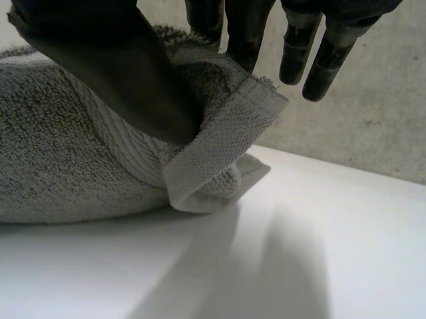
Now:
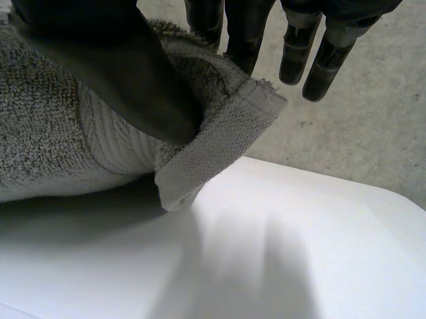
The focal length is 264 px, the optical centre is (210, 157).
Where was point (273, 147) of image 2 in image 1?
[335, 147]
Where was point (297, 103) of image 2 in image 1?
[363, 101]
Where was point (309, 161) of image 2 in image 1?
[375, 162]
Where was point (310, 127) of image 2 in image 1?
[377, 127]
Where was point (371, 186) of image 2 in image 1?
out of view
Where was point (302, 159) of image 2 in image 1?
[367, 160]
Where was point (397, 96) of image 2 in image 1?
out of view
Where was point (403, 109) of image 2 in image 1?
out of view
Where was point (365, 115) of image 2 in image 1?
out of view
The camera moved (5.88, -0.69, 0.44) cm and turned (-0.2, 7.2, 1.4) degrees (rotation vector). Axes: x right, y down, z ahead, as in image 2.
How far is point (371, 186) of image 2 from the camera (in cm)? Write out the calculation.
Match in image 1: out of view, so can't triangulate
Depth by eye ≈ 59.7 cm
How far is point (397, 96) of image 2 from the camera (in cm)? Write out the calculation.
Match in image 1: out of view, so can't triangulate
Depth by eye ≈ 55.2 cm
